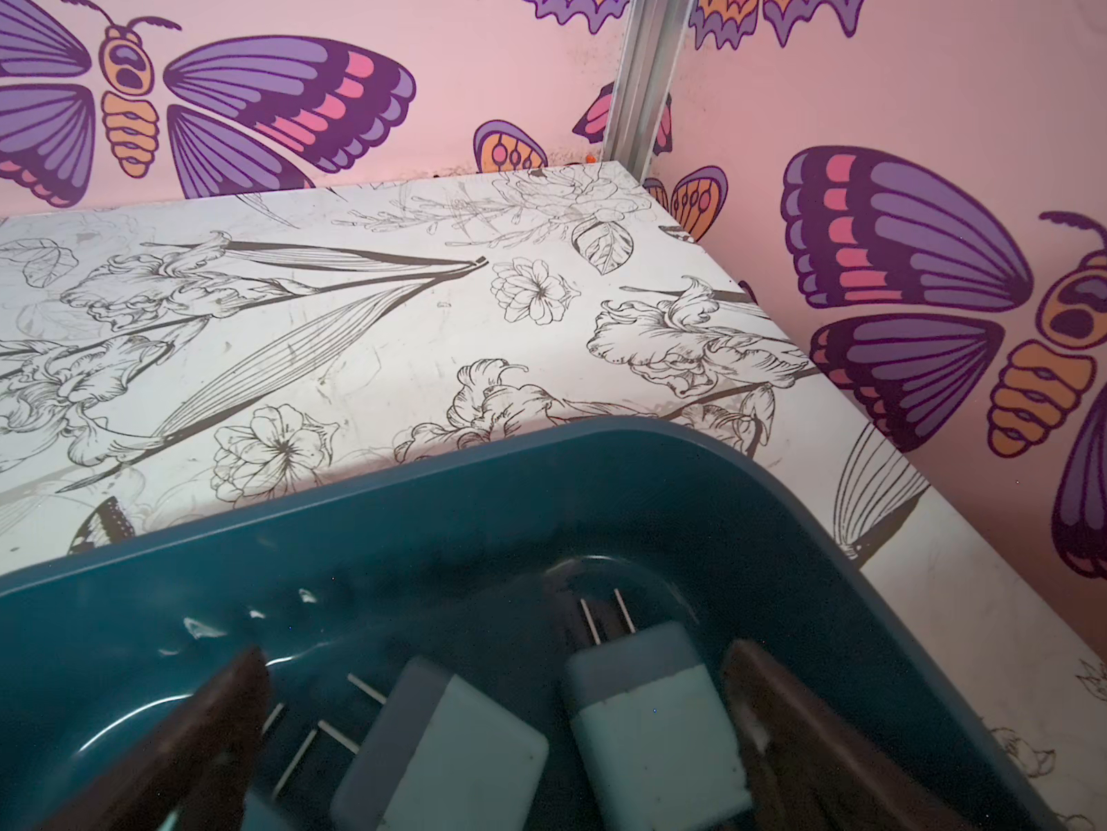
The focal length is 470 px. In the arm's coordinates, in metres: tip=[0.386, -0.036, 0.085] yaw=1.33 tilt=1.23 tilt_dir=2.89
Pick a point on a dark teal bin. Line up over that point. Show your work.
Dark teal bin: pixel (423, 558)
Where the gripper would land: (495, 732)
Error right in the picture ≈ -0.026 m
Error up in the picture ≈ 0.046 m
Picture right, in the arm's axes = (cos(yaw), sin(yaw)) = (cos(1.33), sin(1.33)) = (0.238, 0.971)
Picture up, in the arm's axes = (-sin(yaw), cos(yaw)) = (-0.971, 0.238)
Move = error right * picture right + error up * picture up = -0.026 * (0.238, 0.971) + 0.046 * (-0.971, 0.238) = (-0.051, -0.014) m
Target = tip + move = (0.386, -0.036) + (-0.051, -0.014) = (0.335, -0.050) m
Length of the move = sqrt((-0.051)^2 + (-0.014)^2) = 0.053 m
Already lined up (within 0.02 m)? 0.053 >= 0.02, so no
